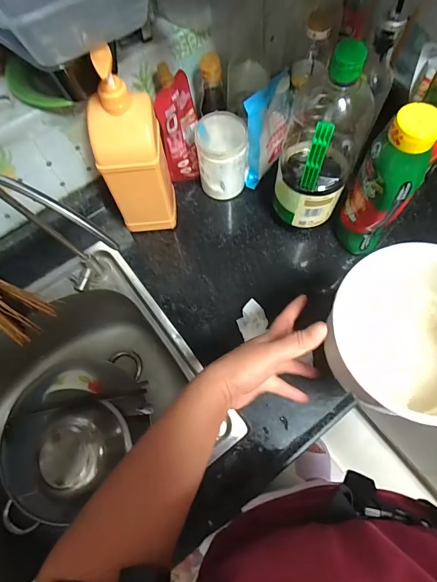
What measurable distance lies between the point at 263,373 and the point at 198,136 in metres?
0.407

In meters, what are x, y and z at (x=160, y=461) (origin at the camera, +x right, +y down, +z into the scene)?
(-0.049, 0.147, 0.301)

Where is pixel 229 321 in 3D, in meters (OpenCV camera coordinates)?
(0.018, 0.050, 0.563)

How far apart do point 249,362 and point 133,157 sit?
0.319 metres

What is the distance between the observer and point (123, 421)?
628mm

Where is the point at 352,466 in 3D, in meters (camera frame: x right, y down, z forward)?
(0.442, 0.579, 1.154)

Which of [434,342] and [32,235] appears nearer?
[434,342]

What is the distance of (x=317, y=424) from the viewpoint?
0.501m

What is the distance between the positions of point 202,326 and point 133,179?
245 millimetres

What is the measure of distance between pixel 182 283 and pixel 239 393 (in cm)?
29.1

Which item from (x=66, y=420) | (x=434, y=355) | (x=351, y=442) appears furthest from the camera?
(x=351, y=442)

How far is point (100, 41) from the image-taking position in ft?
1.286

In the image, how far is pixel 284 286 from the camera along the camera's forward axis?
1.925 ft

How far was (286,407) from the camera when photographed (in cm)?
51.3

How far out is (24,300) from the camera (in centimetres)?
42.1

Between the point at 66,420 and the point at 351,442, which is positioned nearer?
the point at 66,420

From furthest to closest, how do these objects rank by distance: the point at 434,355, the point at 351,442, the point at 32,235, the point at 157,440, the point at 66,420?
the point at 351,442 > the point at 66,420 > the point at 32,235 > the point at 434,355 > the point at 157,440

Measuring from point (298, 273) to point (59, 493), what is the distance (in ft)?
1.763

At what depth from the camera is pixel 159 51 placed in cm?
50.9

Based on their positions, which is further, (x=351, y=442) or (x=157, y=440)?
(x=351, y=442)

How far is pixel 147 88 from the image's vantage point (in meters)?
0.543

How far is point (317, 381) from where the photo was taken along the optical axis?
524 mm

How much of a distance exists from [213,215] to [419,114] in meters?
0.347
